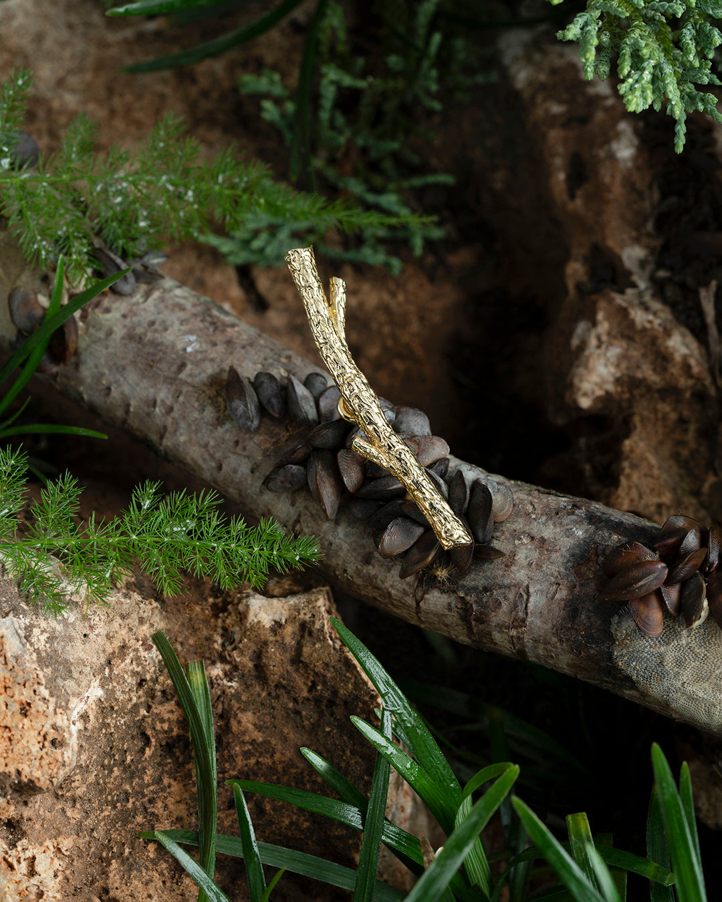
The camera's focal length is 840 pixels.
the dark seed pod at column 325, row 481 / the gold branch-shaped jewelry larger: The gold branch-shaped jewelry
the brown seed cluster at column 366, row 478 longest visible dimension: 6.0cm
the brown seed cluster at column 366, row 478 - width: 2.5cm
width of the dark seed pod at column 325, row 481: 0.6cm
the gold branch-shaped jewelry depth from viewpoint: 14.3cm
